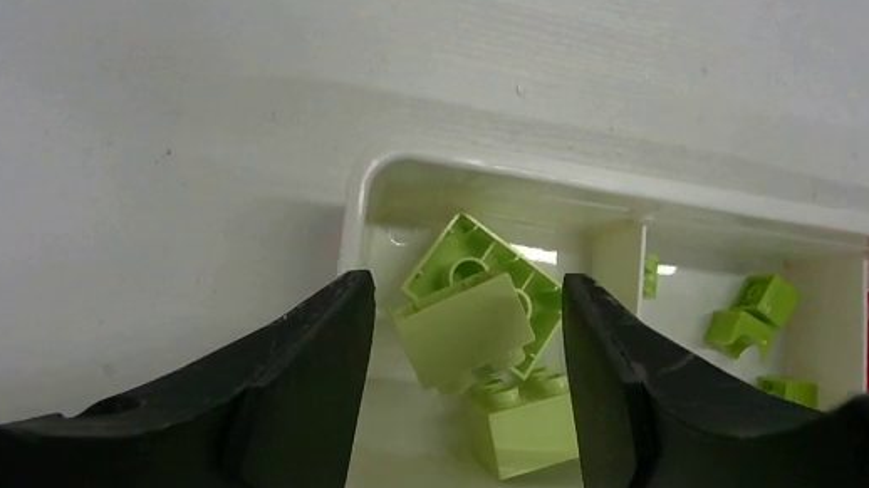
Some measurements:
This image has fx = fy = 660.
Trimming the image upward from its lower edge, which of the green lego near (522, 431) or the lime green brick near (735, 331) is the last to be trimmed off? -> the lime green brick
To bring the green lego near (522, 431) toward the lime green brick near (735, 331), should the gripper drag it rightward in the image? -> yes
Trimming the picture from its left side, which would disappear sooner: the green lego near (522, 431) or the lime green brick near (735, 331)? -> the green lego
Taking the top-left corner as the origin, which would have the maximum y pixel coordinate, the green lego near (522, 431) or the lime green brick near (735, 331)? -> the green lego
